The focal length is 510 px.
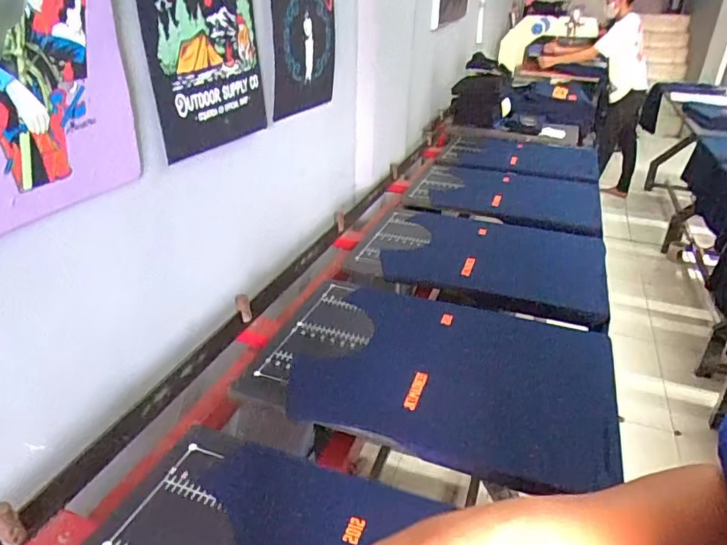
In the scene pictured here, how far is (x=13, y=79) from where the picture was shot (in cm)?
58.0

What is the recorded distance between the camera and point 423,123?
2.35 m

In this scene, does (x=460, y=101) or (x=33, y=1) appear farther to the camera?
(x=460, y=101)

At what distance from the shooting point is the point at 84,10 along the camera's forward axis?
25.56 inches

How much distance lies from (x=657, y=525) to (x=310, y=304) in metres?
0.79

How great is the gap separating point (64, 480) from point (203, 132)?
594mm

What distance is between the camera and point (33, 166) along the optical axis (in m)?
0.63

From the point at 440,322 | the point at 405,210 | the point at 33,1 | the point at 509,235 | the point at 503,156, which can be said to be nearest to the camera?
the point at 33,1

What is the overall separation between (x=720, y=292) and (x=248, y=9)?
79.80 inches

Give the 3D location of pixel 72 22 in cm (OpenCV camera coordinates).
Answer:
(-36.2, -31.1, 63.7)

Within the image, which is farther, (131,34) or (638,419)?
(638,419)

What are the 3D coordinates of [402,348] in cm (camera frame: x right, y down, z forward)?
(7.9, 15.4, 103.7)

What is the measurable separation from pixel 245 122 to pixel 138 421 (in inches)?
23.17

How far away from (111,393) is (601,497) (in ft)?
2.66

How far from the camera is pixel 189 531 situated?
0.64m

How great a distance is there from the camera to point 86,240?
2.649ft

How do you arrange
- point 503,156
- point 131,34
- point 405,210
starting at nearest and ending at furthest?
point 131,34
point 405,210
point 503,156

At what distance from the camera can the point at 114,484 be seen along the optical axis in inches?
28.22

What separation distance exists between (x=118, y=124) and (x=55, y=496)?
0.51 m

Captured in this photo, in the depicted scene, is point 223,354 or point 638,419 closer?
point 223,354

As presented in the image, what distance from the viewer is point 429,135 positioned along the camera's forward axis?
243.6 cm

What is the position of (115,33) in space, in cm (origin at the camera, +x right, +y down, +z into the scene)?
(-33.8, -32.5, 69.9)

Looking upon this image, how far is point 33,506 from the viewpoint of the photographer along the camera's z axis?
2.153 feet
